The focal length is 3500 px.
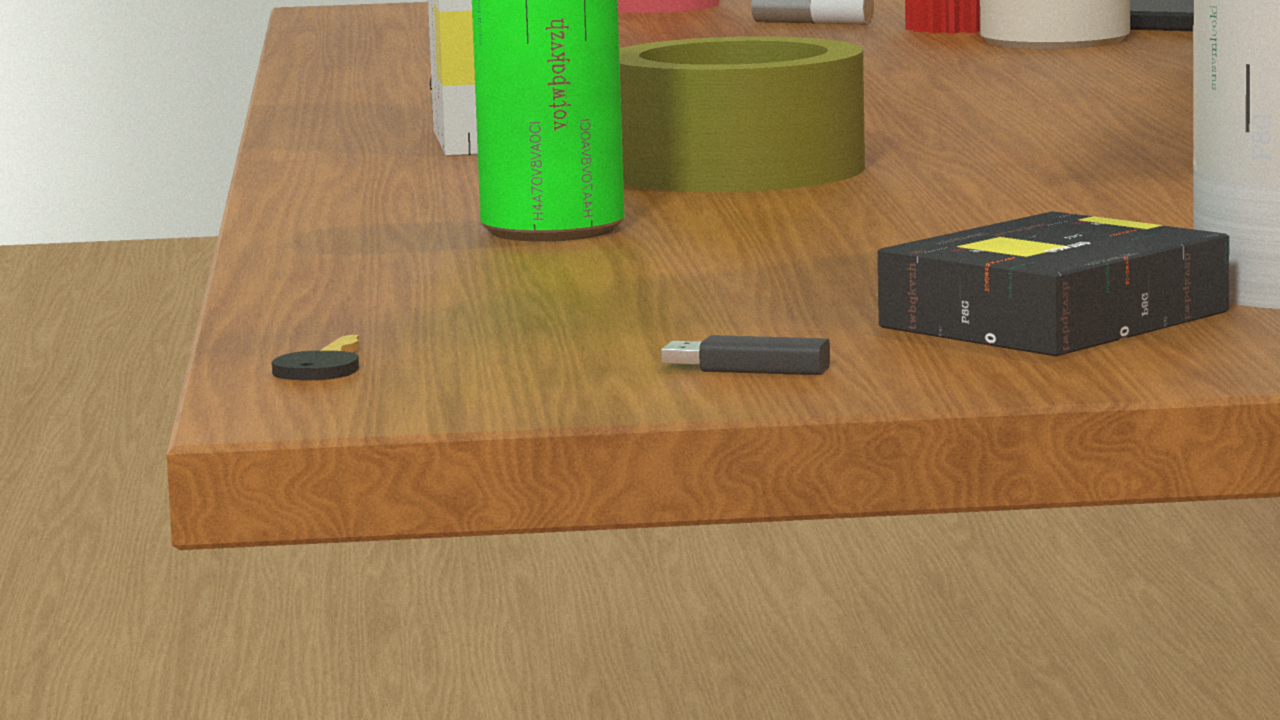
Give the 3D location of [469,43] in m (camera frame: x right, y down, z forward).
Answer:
(-0.071, -0.132, 1.466)

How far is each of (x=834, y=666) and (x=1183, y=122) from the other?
6.648 ft

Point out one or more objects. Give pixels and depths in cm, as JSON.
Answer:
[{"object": "key", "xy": [320, 361], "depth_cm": 105.7}, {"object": "plug", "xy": [752, 354], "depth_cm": 103.7}]

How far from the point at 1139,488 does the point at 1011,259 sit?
106 mm

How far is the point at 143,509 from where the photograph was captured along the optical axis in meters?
4.195

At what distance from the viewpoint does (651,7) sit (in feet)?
6.489

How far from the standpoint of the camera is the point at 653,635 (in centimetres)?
361.7

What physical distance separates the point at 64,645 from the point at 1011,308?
2700mm

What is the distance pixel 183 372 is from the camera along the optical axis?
495.5 centimetres

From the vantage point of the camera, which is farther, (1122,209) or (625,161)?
(625,161)

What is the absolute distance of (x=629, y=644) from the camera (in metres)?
3.588

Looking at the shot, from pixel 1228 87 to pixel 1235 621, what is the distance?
255.7 cm

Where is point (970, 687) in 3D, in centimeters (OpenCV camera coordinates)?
(32.2, 31.9, 341.2)

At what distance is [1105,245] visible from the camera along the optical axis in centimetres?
108.8

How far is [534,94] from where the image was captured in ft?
4.113

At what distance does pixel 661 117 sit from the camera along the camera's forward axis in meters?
1.368

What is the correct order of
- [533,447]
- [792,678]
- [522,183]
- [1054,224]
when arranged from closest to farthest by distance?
[533,447]
[1054,224]
[522,183]
[792,678]

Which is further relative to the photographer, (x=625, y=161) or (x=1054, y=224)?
(x=625, y=161)
